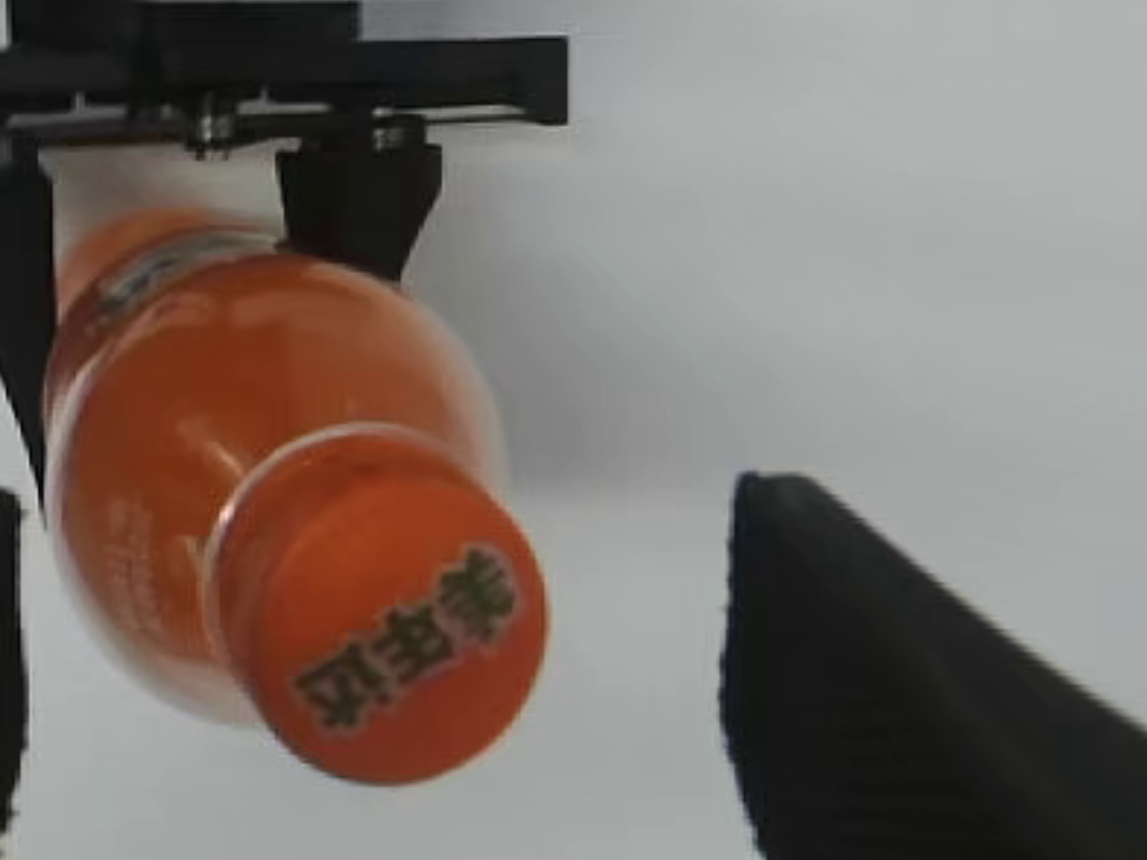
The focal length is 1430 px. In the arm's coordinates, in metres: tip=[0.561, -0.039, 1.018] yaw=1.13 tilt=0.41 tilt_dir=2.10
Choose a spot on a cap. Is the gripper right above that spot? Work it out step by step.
Cap: pixel (387, 639)
Going straight down, the gripper lands at: (371, 575)
Gap right in the image ≈ 0.002 m
Gap up in the image ≈ -0.006 m
Image right, in the arm's axes = (cos(yaw), sin(yaw)) = (cos(1.13), sin(1.13)) = (0.427, 0.904)
Image up, in the arm's axes = (-sin(yaw), cos(yaw)) = (-0.904, 0.427)
Move = gap right · image right + gap up · image up = 0.002 · (0.427, 0.904) + (-0.006) · (-0.904, 0.427) = (0.006, -0.001) m
New position = tip + move = (0.561, -0.039) + (0.006, -0.001) = (0.567, -0.040) m
Distance to move = √(0.006² + (-0.001)²) = 0.006 m
Lined up (within 0.02 m)? 0.006 < 0.02, so yes
